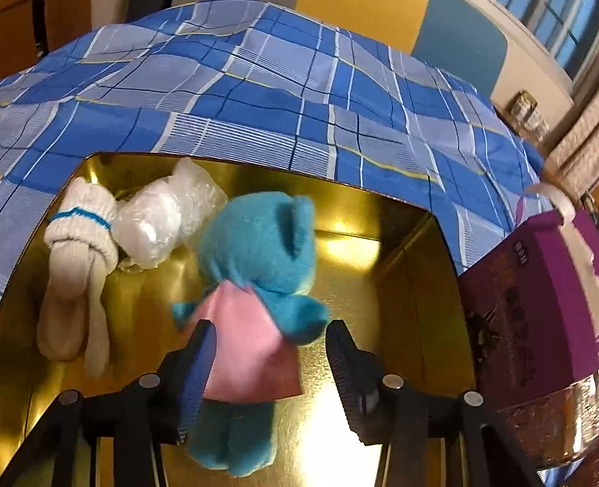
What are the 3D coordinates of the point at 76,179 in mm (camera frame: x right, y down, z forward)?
(-141, -43, 137)

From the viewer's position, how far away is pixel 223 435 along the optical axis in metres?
0.109

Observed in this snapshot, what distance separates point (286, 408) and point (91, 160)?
0.218m

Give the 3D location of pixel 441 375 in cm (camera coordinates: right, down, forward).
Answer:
(10.0, 8.9, 16.5)

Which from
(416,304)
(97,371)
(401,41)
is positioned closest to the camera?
(97,371)

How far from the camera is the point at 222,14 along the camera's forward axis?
46.0 cm

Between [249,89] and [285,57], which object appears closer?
[249,89]

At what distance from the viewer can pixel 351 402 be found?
79 mm

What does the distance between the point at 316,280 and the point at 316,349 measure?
5.2 cm

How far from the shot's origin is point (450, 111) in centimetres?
55.1

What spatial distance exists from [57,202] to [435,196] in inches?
14.58

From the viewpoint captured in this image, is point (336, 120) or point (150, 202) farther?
point (336, 120)

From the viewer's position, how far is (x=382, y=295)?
0.726 feet

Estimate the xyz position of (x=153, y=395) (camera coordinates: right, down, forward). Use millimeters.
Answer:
(-41, 44, 65)

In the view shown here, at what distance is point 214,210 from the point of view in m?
0.177

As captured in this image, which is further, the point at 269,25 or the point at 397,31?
the point at 397,31

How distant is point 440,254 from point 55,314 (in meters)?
0.258

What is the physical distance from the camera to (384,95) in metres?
0.491

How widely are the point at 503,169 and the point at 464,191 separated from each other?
25.3 centimetres

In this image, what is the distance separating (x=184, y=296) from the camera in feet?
0.580

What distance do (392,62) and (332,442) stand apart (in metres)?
0.808

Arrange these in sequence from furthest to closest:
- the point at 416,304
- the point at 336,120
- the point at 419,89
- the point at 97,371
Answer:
the point at 419,89, the point at 336,120, the point at 416,304, the point at 97,371

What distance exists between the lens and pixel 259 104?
325 millimetres
